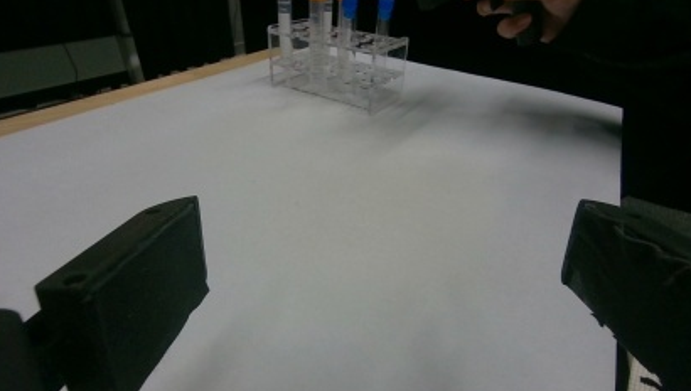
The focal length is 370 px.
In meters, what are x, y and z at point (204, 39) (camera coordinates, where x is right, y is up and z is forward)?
(-0.911, 1.010, 2.372)

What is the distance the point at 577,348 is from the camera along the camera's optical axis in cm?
18.7

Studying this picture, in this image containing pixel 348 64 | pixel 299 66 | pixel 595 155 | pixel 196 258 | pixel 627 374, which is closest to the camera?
pixel 196 258

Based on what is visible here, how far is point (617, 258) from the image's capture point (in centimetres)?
7.2

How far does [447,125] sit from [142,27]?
2216 millimetres

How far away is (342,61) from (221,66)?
28.1 cm

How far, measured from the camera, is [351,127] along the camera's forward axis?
0.40 metres

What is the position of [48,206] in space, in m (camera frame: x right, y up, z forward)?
(-0.215, -0.008, 0.264)

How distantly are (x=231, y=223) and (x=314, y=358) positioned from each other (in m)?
0.12

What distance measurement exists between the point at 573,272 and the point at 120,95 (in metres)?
0.56

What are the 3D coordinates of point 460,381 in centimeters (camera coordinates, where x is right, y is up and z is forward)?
(5.4, -8.7, 17.0)

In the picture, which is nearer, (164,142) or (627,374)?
(627,374)

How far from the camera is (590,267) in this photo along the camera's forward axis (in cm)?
7.9

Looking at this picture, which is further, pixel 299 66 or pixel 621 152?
pixel 299 66

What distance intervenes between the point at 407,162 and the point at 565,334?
18.9 cm

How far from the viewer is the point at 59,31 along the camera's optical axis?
4.822 ft

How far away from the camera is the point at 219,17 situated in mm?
2397

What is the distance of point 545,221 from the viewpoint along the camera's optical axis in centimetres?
27.3

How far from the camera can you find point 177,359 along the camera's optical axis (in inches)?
6.82

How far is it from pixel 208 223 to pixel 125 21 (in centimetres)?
172.2

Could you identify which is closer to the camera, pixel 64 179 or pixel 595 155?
pixel 64 179

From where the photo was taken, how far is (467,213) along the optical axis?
278 millimetres

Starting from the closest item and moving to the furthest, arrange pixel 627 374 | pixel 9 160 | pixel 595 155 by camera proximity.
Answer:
1. pixel 627 374
2. pixel 9 160
3. pixel 595 155
